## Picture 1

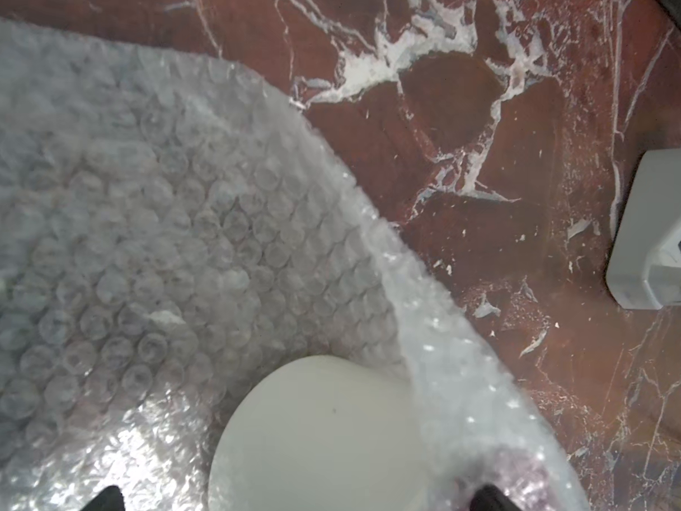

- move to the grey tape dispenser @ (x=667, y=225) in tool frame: Right: 27 cm, up: 0 cm, forward: 20 cm.
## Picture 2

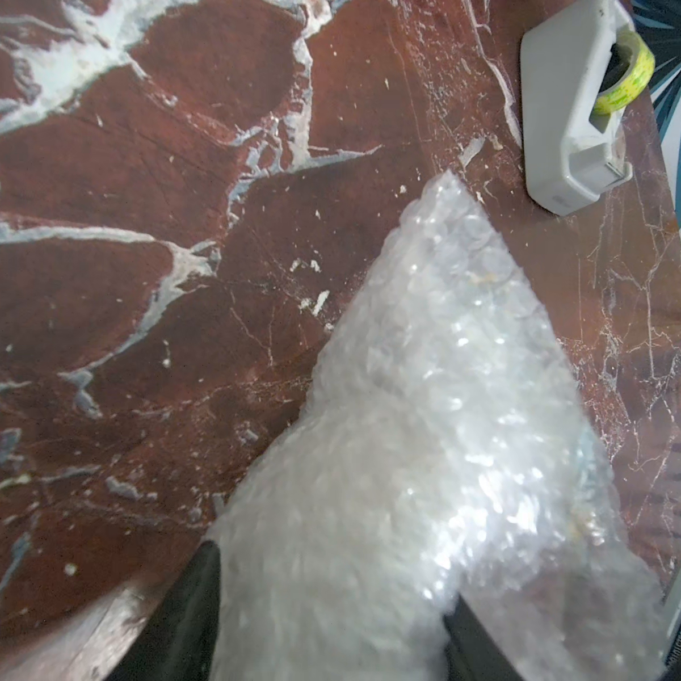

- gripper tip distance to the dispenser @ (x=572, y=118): 28 cm.
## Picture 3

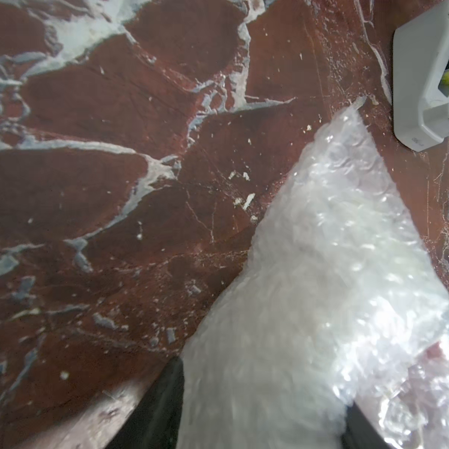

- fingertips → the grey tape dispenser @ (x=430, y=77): 28 cm.
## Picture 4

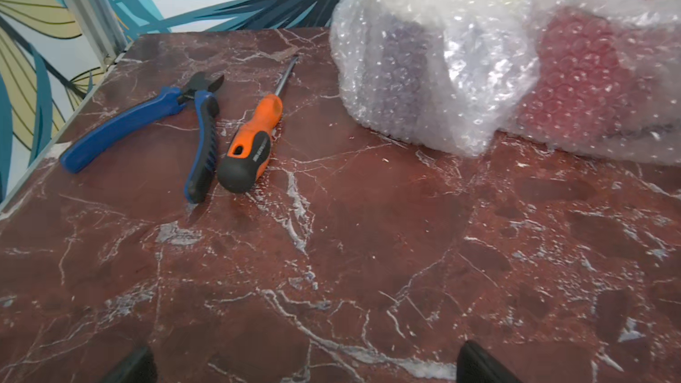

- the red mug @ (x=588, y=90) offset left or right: Right: 18 cm.
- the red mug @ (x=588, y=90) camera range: 19 cm.
